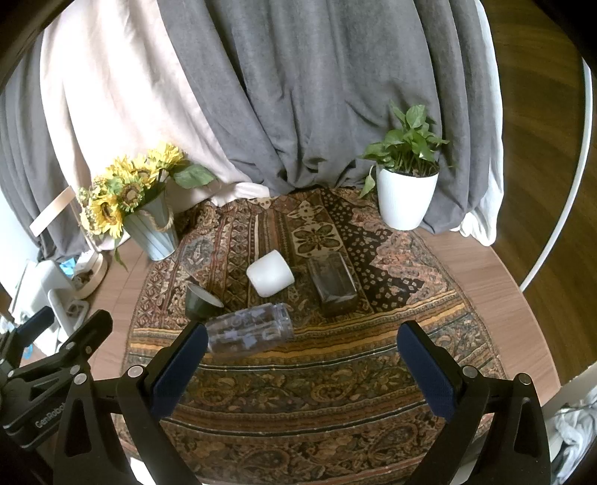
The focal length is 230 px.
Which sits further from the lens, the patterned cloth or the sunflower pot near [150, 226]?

sunflower pot

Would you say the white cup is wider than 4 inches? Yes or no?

no

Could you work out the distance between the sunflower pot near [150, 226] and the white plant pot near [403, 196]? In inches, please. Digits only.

21.9

